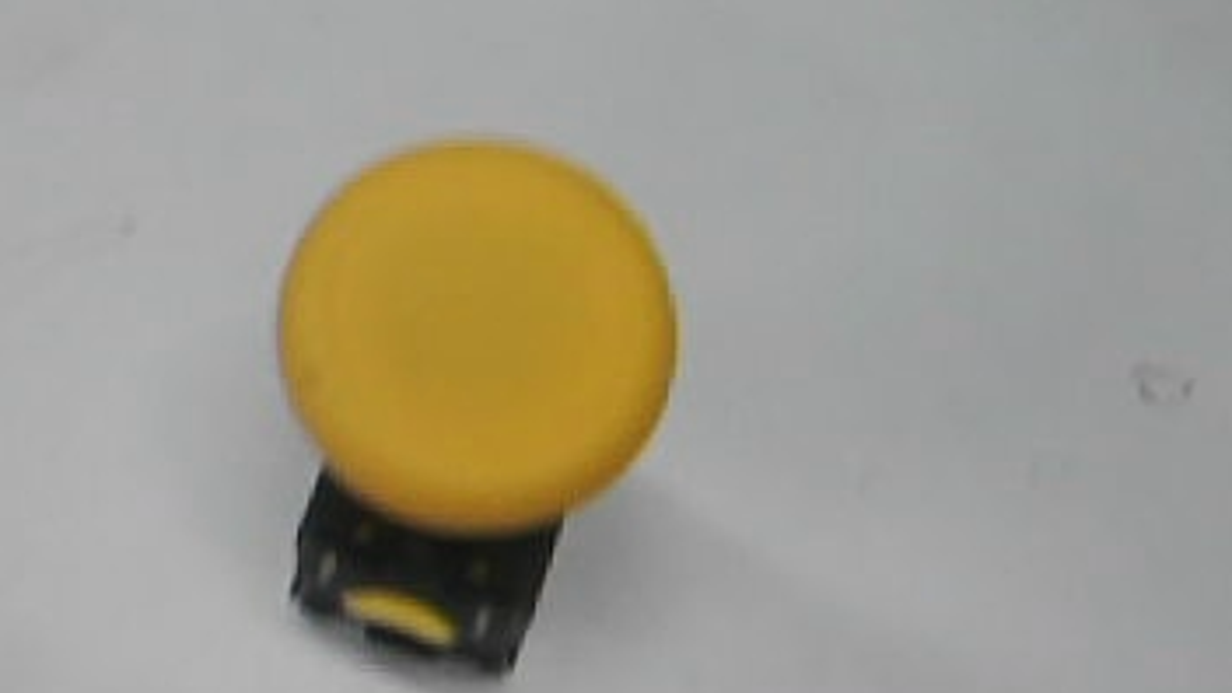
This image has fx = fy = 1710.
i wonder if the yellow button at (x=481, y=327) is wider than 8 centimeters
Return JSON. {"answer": false}
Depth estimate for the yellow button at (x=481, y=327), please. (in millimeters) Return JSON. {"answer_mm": 162}
